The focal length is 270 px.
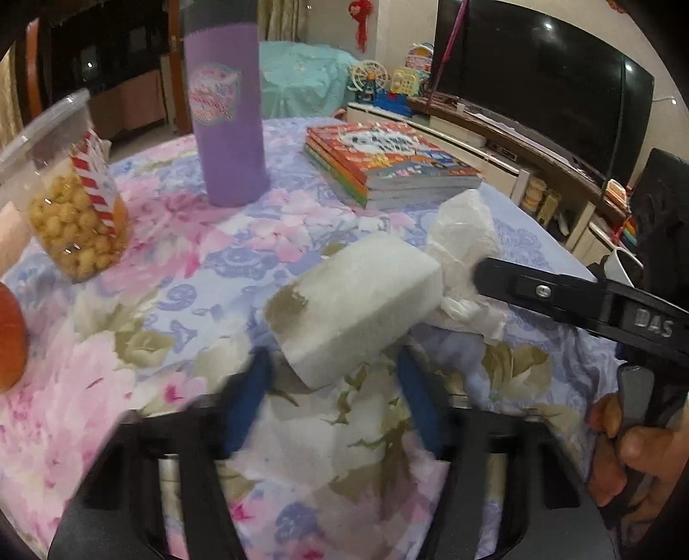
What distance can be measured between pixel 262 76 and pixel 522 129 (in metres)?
1.564

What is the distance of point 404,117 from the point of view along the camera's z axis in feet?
4.206

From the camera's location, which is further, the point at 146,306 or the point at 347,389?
the point at 146,306

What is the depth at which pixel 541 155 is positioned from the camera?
0.797 meters

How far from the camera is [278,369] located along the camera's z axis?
0.125 metres

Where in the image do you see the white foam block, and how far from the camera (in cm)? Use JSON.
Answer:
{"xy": [357, 302], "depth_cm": 10.8}

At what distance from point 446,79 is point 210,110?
148.2cm

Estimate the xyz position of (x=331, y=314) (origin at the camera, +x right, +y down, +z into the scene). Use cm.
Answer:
(0.0, 1.3, 10.8)

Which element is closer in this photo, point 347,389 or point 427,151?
point 347,389

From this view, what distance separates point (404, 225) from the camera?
0.712ft

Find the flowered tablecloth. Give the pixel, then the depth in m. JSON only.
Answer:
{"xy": [181, 241], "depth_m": 0.192}

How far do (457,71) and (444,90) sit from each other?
15.2 cm

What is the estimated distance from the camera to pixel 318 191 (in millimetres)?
245

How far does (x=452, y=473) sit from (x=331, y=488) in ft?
0.206

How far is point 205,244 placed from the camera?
19.0cm

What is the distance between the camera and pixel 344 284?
0.116m

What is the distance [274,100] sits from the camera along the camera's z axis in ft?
4.259

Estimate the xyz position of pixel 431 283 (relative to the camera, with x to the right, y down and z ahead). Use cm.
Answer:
(4.4, 0.0, 11.1)

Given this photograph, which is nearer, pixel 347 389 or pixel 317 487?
pixel 317 487

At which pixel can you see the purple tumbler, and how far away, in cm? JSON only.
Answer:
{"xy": [228, 112], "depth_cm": 16.4}
